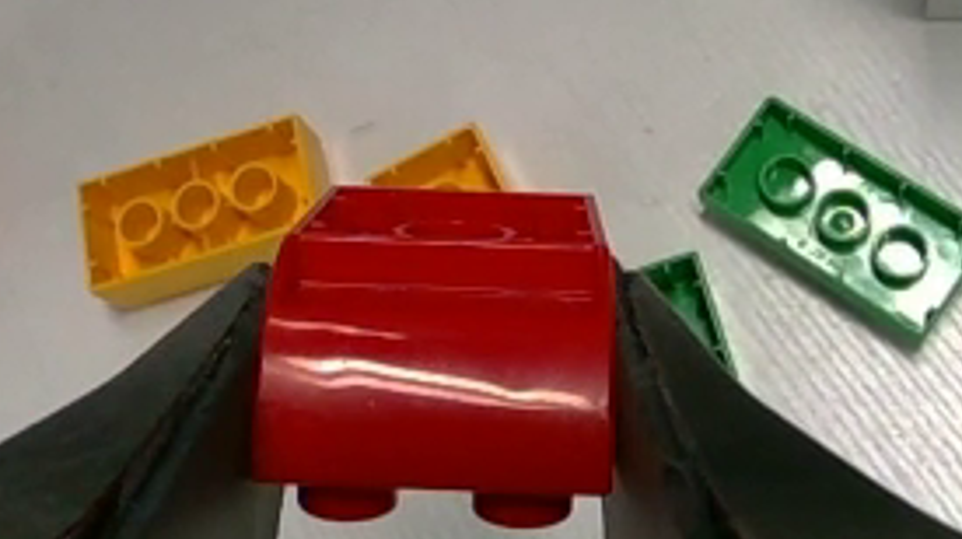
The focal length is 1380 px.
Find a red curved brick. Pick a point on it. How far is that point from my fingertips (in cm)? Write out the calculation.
Where the fingertips would meet: at (446, 303), depth: about 14.9 cm
Red curved brick: at (435, 341), depth: about 12.0 cm
Ahead = object depth - fingertip depth = 12.0 - 14.9 = -2.9 cm
Right of the fingertips: about 0.0 cm
Down from the fingertips: about 0.0 cm
Total distance = sqrt(ahead^2 + right^2 + down^2) = sqrt((-2.9)^2 + 0.0^2 + 0.0^2) = 2.9 cm
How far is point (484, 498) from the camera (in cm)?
12.4
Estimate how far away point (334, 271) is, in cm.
12.9
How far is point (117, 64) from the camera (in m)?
0.403
